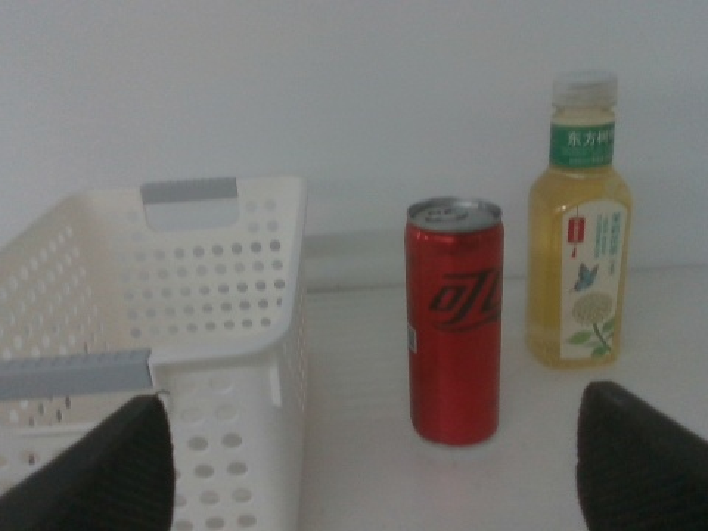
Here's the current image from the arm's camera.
[INFO] the can at (456, 323) observed depth: 38.0cm
[INFO] the point at (555, 106) observed depth: 44.9cm
[INFO] the point at (307, 472) observed depth: 42.1cm
[INFO] the dustbin at (208, 297) observed depth: 53.2cm
[INFO] the juice bottle at (578, 244) observed depth: 45.9cm
[INFO] the point at (421, 483) observed depth: 40.3cm
[INFO] distance from camera to the point at (221, 382): 28.1cm
[INFO] the point at (192, 288) distance to camera: 52.8cm
